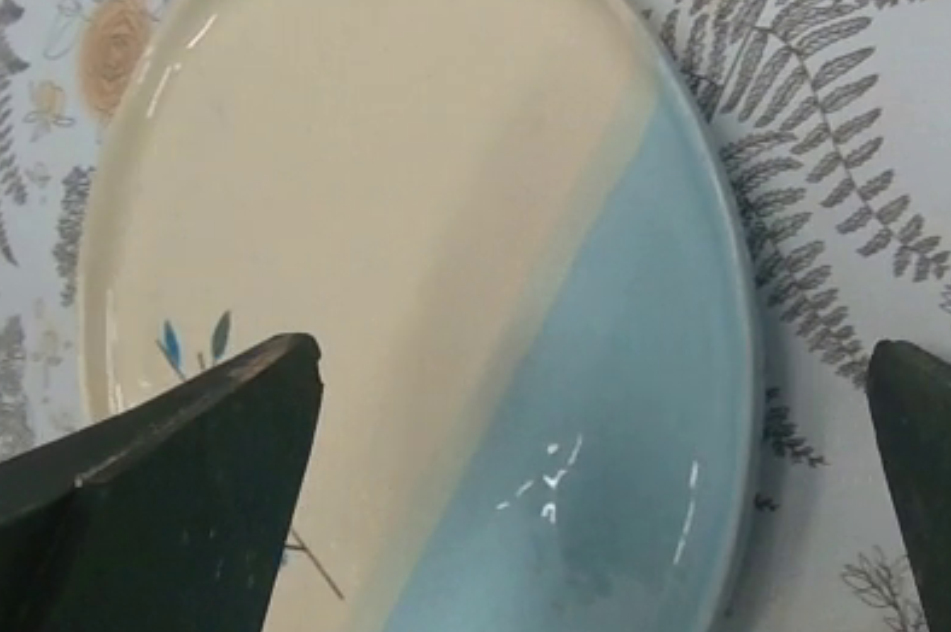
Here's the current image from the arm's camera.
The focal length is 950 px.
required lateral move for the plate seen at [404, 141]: left
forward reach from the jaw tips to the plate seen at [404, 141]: 7 cm
